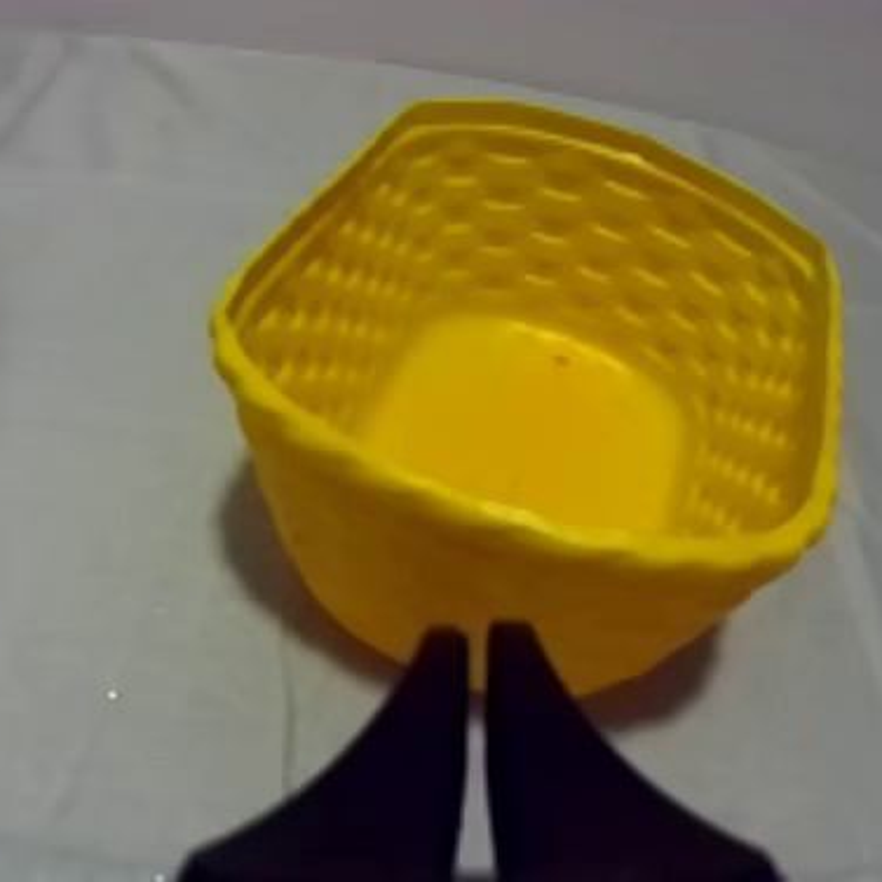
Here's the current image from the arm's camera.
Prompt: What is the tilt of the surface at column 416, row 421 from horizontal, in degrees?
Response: 0 degrees

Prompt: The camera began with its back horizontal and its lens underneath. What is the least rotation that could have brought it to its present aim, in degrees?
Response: 44 degrees

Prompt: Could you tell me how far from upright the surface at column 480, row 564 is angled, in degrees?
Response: 4 degrees

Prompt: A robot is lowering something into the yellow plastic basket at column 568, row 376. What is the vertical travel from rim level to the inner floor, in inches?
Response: 4.2in

